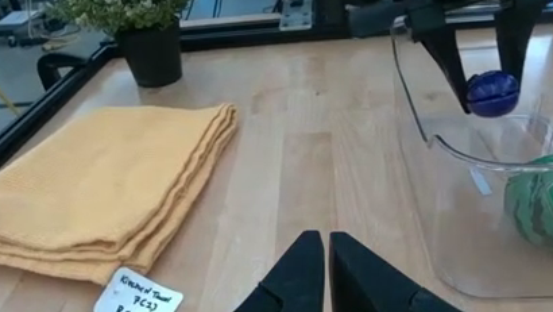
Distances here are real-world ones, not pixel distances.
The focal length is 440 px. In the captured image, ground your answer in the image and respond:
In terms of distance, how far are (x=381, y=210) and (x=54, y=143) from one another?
32.5 centimetres

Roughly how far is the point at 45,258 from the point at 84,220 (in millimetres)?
37

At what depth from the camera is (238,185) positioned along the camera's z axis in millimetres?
389

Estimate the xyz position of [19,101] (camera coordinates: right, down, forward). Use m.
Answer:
(-1.533, -0.320, 2.649)

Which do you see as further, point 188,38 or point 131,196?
point 188,38

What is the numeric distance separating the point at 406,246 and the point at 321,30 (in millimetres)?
444

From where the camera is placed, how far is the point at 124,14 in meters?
0.483

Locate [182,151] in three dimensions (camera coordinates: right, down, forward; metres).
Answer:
(-0.086, -0.003, 0.407)

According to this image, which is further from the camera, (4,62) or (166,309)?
(4,62)

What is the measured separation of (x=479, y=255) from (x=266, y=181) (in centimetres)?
18.3

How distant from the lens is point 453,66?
0.331 m

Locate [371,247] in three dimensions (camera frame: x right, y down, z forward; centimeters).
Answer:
(6.8, 6.6, 30.8)

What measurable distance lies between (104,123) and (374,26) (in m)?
0.306

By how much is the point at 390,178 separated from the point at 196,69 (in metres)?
0.367

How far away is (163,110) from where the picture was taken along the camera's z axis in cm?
49.4

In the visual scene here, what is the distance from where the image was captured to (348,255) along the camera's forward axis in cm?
8.9

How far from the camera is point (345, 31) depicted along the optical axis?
2.183 feet

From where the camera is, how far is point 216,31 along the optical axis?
28.27 inches

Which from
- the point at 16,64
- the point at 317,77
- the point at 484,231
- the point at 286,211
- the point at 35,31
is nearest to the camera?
the point at 484,231

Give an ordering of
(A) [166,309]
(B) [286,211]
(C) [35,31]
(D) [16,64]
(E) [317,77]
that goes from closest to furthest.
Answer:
(A) [166,309]
(B) [286,211]
(E) [317,77]
(D) [16,64]
(C) [35,31]

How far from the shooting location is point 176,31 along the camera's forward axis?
0.556 metres

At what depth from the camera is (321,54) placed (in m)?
0.629
